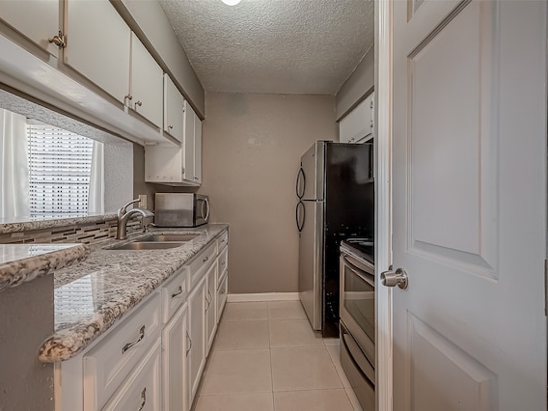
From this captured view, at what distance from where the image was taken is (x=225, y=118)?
3.32 metres

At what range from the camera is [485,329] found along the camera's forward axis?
0.59 m

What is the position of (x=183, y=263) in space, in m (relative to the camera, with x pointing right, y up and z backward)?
(-0.41, -0.26, -1.24)

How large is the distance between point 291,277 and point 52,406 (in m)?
2.98

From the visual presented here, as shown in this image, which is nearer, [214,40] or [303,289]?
[214,40]

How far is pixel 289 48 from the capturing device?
241cm

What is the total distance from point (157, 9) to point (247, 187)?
193 centimetres

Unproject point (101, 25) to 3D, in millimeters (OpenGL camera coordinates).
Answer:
(-764, 798, -1220)

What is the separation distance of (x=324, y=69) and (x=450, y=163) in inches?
96.5

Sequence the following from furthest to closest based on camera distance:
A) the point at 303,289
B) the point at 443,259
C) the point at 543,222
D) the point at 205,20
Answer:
the point at 303,289 → the point at 205,20 → the point at 443,259 → the point at 543,222

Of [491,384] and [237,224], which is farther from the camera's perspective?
[237,224]

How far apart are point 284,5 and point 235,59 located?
2.70 feet

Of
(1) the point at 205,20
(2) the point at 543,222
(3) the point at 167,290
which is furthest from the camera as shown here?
(1) the point at 205,20

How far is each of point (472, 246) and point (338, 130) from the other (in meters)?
2.98

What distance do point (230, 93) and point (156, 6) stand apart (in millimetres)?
1558

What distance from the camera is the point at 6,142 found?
1.75m

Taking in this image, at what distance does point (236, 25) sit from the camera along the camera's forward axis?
82.4 inches

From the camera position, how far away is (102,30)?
4.03ft

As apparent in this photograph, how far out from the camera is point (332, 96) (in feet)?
11.2

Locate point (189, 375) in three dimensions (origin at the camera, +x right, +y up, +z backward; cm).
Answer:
(-44, -88, -142)

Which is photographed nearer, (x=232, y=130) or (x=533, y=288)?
(x=533, y=288)

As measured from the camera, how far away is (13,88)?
1.14 m

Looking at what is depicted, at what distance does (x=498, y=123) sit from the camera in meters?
0.56
